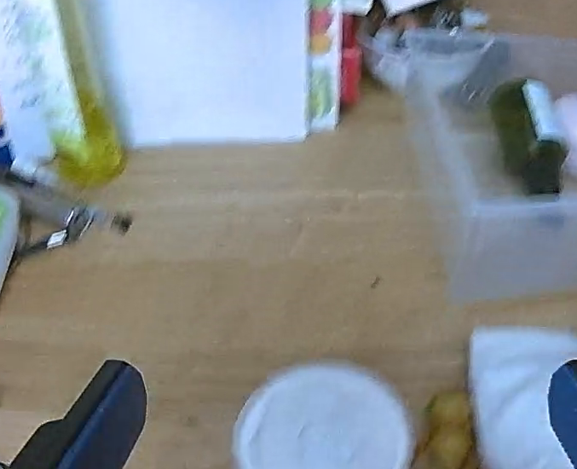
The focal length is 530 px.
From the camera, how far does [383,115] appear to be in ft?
1.212

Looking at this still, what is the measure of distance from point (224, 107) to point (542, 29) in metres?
0.296

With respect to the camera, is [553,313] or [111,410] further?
[553,313]

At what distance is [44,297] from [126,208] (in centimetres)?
7.7

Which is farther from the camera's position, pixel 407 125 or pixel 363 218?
pixel 407 125

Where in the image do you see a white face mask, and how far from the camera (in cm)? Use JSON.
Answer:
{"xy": [520, 421], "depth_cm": 17.2}

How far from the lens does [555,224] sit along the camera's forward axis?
0.661 ft

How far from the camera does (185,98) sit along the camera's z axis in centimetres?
33.0

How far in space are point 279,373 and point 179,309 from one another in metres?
0.062

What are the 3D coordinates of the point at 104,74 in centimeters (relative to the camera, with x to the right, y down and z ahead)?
(-12.2, -10.2, 31.6)

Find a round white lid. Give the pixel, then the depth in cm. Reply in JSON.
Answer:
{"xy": [321, 447], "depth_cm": 17.9}

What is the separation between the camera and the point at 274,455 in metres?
0.177

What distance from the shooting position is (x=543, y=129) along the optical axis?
278mm

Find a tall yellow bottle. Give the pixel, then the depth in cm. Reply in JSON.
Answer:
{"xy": [60, 12], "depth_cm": 24.6}

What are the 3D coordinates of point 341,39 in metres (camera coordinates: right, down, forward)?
(0.032, -0.125, 0.319)

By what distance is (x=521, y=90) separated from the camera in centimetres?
29.2

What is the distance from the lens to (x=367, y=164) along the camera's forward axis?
33.1 cm

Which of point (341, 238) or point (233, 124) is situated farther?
point (233, 124)

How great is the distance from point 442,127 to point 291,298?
111 mm

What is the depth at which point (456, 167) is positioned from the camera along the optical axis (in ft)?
0.702
